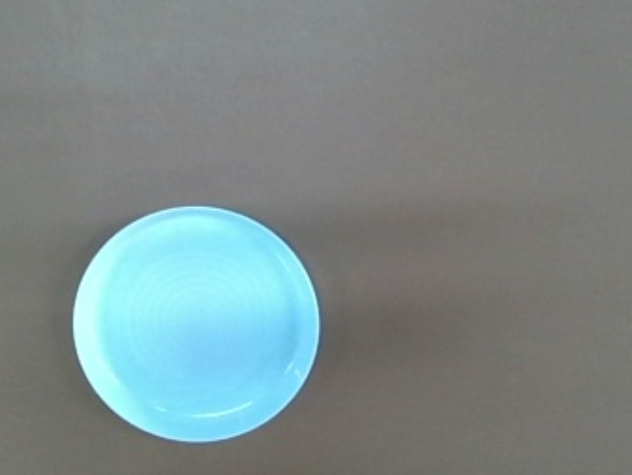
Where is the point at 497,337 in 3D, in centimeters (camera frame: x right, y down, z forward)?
(14.1, 7.8, 57.9)

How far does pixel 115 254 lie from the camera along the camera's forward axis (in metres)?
0.528

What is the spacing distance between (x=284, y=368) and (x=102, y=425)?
152 mm

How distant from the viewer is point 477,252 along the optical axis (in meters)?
0.566

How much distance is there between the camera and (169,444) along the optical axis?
56.8 cm

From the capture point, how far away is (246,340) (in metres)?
0.555

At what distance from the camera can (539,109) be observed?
0.552m

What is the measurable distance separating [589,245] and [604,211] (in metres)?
0.028

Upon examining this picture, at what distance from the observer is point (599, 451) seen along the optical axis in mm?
604

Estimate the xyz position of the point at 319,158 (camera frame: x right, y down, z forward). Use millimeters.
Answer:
(2, -58, 542)

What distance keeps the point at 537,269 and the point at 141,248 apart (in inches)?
11.92

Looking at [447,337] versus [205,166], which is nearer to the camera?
[205,166]

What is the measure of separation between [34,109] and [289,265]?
0.218 m

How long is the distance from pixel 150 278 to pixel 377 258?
0.173 meters

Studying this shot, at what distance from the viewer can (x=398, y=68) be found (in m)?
0.537

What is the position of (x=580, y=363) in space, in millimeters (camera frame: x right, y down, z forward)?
(208, 100, 589)

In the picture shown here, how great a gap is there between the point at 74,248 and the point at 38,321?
6.4 centimetres

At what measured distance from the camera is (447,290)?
1.867 feet

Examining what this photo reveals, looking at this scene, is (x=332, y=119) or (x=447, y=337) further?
(x=447, y=337)

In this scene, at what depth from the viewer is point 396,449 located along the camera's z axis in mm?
587
